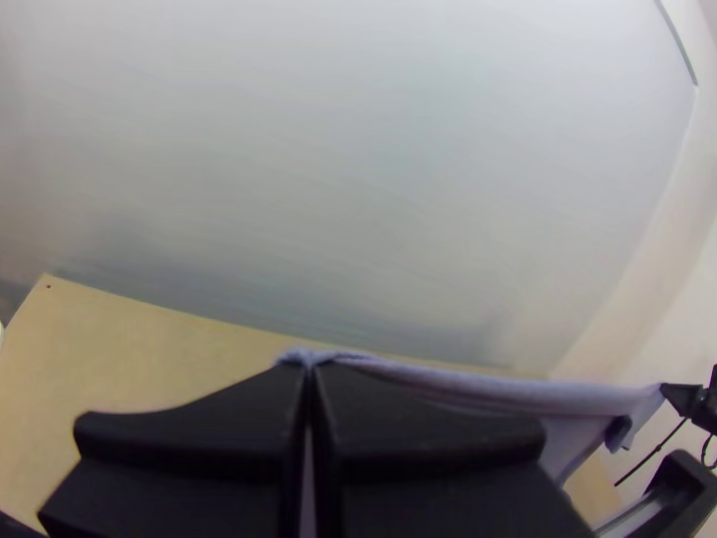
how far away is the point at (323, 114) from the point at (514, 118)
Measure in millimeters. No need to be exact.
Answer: 364
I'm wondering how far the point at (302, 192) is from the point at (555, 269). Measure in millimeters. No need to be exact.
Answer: 689
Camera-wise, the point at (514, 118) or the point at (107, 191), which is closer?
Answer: point at (107, 191)
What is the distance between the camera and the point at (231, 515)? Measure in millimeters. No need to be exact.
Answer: 31
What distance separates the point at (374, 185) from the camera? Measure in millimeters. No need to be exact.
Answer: 575
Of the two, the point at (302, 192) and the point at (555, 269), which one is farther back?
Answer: point at (555, 269)
